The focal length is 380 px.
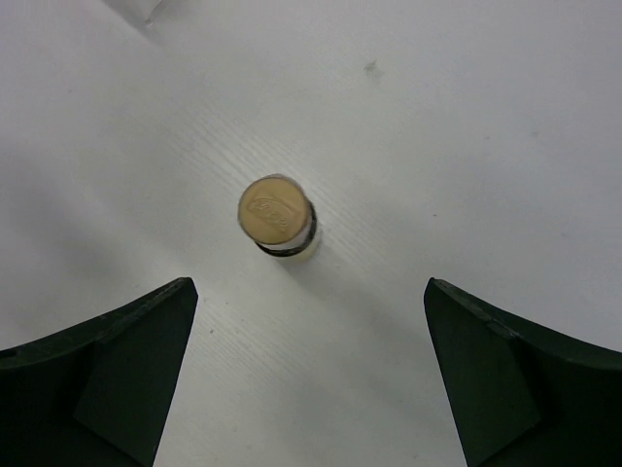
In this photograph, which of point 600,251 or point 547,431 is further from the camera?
point 600,251

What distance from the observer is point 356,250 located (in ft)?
0.971

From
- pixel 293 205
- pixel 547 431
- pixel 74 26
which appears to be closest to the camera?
pixel 547 431

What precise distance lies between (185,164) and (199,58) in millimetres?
88

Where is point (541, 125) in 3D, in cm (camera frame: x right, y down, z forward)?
(18.6, -8.4, 30.0)

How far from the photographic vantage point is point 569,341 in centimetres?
8.3

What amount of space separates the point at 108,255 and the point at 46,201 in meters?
0.067

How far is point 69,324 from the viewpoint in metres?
0.295

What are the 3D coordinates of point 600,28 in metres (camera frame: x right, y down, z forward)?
(0.235, -0.163, 0.305)

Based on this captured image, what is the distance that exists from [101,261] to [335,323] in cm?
18.9

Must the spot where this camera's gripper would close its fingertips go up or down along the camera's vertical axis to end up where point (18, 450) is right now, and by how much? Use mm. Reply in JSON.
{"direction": "down", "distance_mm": 17}

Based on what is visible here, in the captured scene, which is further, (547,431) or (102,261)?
(102,261)

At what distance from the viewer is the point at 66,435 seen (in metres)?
0.073

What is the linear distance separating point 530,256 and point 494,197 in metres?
0.053

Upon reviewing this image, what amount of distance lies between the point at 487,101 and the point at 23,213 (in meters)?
0.380

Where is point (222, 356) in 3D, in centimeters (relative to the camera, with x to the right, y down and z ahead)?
(-6.5, 9.5, 29.2)

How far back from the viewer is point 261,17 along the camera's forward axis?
1.017 feet

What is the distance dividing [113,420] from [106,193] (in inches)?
9.95

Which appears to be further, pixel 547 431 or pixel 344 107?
pixel 344 107

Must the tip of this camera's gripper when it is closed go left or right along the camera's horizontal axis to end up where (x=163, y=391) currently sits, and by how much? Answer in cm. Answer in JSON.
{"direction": "left", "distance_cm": 4.5}

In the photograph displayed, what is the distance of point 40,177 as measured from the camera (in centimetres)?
30.4

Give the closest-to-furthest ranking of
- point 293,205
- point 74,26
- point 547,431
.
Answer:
point 547,431
point 293,205
point 74,26

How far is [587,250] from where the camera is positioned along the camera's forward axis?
29.3cm

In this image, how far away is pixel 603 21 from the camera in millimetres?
305

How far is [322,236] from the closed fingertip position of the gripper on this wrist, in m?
0.149

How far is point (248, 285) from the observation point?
295 millimetres

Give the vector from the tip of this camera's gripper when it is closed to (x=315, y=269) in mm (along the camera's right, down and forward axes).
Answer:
(6, 8, 146)
